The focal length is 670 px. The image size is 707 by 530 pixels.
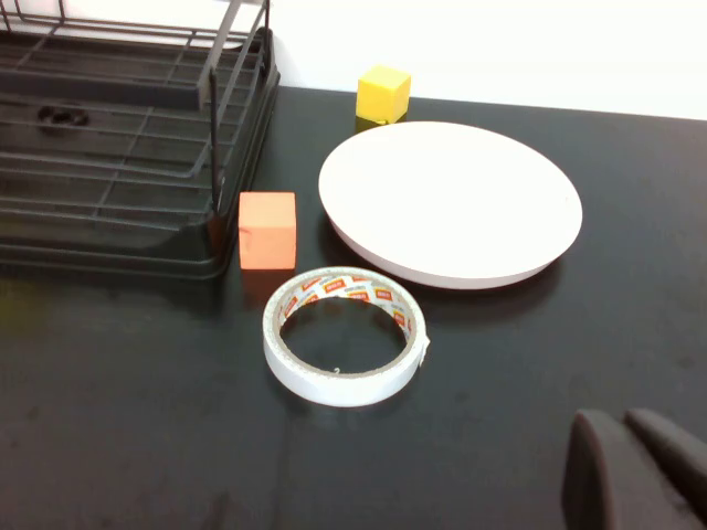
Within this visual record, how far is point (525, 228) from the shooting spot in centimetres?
50.2

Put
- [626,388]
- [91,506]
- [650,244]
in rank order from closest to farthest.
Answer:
[91,506], [626,388], [650,244]

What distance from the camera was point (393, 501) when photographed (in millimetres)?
327

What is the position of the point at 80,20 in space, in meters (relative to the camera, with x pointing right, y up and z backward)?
(-0.258, 0.247, -0.643)

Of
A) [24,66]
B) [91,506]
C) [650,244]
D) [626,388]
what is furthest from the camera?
[24,66]

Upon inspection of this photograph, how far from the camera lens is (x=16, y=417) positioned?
34.1cm

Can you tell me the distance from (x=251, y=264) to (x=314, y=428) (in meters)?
0.13

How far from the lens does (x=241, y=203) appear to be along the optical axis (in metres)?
0.43

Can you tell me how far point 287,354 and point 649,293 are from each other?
0.26 meters

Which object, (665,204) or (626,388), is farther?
(665,204)

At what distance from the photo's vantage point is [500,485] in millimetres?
341

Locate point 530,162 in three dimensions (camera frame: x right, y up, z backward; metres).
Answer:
(0.144, 0.094, -0.542)

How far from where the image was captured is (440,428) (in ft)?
1.19

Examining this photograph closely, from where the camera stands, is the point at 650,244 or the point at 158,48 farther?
the point at 158,48

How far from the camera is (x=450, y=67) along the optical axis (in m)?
0.66

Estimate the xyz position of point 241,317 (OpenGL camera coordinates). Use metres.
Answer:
(-0.068, -0.023, -0.410)

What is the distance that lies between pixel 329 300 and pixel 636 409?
0.19 meters

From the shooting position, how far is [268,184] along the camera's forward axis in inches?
20.51

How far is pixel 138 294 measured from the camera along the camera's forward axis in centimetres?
41.7

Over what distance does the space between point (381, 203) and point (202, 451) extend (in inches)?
9.63

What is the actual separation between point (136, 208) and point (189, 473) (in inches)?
7.67

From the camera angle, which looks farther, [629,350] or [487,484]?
[629,350]

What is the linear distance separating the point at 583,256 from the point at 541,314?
7.9 centimetres
